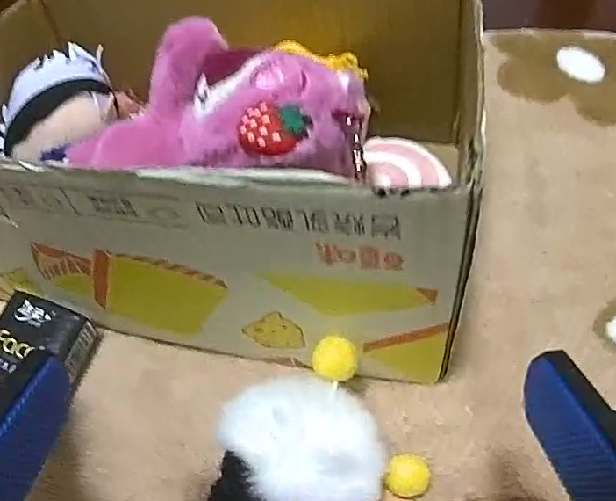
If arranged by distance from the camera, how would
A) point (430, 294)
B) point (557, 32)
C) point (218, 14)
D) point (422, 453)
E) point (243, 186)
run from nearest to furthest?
point (243, 186) → point (430, 294) → point (422, 453) → point (218, 14) → point (557, 32)

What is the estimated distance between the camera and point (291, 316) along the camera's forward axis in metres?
0.186

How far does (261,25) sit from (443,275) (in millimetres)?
167

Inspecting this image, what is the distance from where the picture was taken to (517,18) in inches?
48.87

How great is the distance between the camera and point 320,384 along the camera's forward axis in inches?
7.01

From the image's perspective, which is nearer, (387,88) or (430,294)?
(430,294)

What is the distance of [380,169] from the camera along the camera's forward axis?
20.2cm

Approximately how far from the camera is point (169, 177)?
13.8 cm

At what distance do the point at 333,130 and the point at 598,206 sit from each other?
170 mm

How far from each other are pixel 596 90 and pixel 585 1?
1.325 meters

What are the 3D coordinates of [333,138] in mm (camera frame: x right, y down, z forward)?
(7, -32, 151)

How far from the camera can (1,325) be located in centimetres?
22.1

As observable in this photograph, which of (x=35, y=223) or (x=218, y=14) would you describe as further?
(x=218, y=14)

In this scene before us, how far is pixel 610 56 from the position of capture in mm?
318

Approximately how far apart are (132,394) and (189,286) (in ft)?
0.232

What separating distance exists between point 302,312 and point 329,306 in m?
0.012

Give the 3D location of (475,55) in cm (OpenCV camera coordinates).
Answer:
(5.6, -6.4, 16.6)

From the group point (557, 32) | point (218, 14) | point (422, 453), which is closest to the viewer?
point (422, 453)

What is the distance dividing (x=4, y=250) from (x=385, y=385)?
6.59 inches

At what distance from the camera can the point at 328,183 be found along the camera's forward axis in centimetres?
12.9

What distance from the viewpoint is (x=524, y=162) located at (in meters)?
0.272

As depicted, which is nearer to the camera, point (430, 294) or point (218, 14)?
point (430, 294)

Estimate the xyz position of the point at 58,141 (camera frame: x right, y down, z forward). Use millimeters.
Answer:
(-113, -48, 222)
